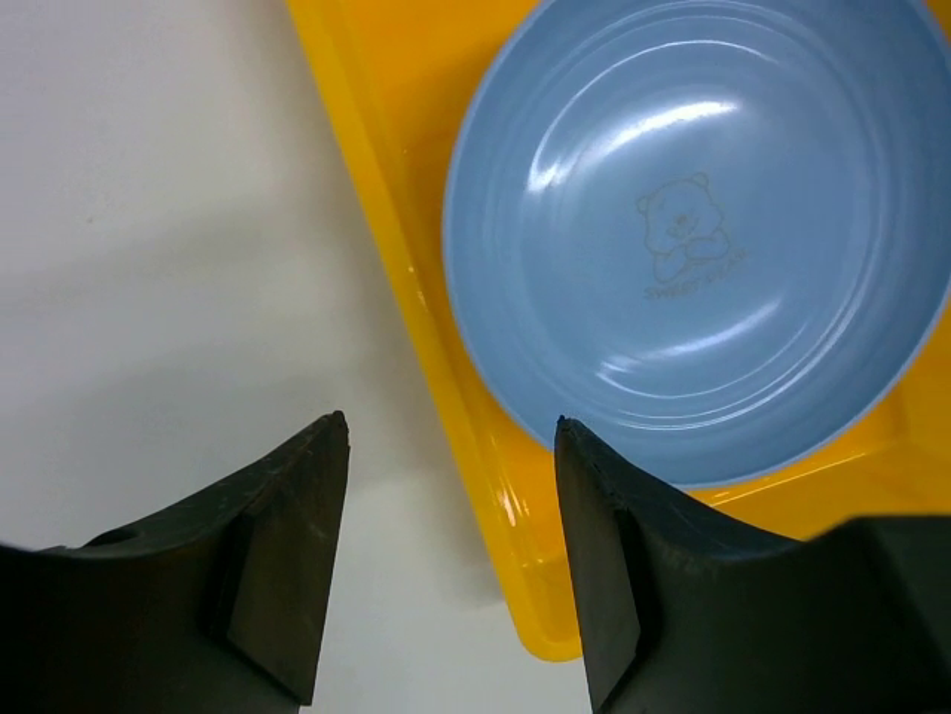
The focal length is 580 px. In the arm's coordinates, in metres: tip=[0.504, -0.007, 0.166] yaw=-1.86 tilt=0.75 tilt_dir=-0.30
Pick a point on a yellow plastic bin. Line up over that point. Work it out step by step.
Yellow plastic bin: at (401, 66)
Going straight down, the gripper lands at: (459, 377)
Error right in the picture ≈ -0.026 m
Error up in the picture ≈ 0.136 m
Picture right, in the arm's axes = (cos(yaw), sin(yaw)) = (cos(-1.86), sin(-1.86)) = (-0.285, -0.958)
Picture up, in the arm's axes = (-sin(yaw), cos(yaw)) = (0.958, -0.285)
Move = error right · picture right + error up · picture up = -0.026 · (-0.285, -0.958) + 0.136 · (0.958, -0.285) = (0.138, -0.014) m
Target = tip + move = (0.504, -0.007) + (0.138, -0.014) = (0.642, -0.021) m
Distance to move = √(0.138² + (-0.014)²) = 0.139 m
Lined up already (within 0.02 m)? 0.139 ≥ 0.02, so no
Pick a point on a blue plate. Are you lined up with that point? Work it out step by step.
Blue plate: at (699, 214)
Going straight down, the gripper lands at: (459, 377)
Error right in the picture ≈ 0.097 m
Error up in the picture ≈ 0.064 m
Picture right, in the arm's axes = (cos(yaw), sin(yaw)) = (cos(-1.86), sin(-1.86)) = (-0.285, -0.958)
Picture up, in the arm's axes = (-sin(yaw), cos(yaw)) = (0.958, -0.285)
Move = error right · picture right + error up · picture up = 0.097 · (-0.285, -0.958) + 0.064 · (0.958, -0.285) = (0.034, -0.111) m
Target = tip + move = (0.504, -0.007) + (0.034, -0.111) = (0.538, -0.118) m
Distance to move = √(0.034² + (-0.111)²) = 0.116 m
Lined up (within 0.02 m)? 0.116 ≥ 0.02, so no
